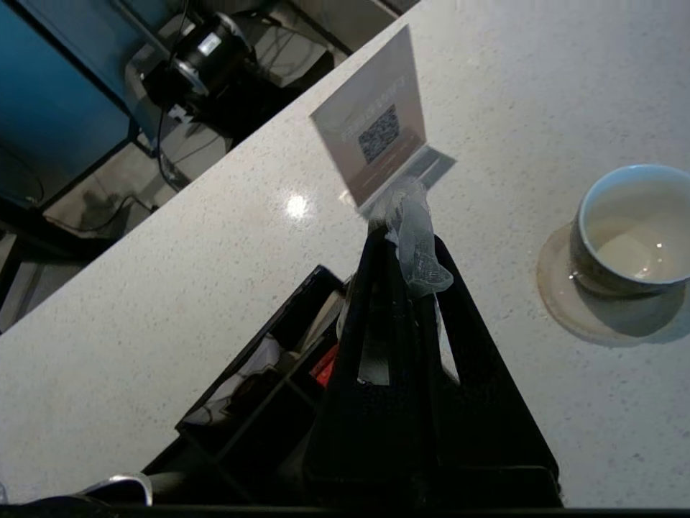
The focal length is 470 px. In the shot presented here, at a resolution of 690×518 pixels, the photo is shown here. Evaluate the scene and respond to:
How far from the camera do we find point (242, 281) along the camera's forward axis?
489mm

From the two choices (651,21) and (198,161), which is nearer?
(651,21)

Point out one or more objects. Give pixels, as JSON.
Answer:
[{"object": "white mesh tea bag", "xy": [415, 249]}]

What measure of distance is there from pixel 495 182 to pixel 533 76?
0.427ft

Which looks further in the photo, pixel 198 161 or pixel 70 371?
pixel 198 161

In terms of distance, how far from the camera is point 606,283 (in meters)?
0.337

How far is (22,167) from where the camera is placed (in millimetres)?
1634

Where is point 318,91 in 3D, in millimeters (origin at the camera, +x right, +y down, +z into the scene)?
(-31, -195, 547)

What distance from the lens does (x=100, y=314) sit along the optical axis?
516mm

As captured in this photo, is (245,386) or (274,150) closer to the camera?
(245,386)

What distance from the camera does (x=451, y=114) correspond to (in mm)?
494

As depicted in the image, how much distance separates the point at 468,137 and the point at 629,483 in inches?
13.43

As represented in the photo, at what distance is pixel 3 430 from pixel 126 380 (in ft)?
0.475

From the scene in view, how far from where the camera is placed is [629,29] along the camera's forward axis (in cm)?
47.3

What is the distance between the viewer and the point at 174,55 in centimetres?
118.9

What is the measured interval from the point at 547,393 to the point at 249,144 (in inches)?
16.01

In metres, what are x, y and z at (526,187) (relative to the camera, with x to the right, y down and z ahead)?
(0.176, -0.069, 0.445)

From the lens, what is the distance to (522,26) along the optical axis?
0.508 meters
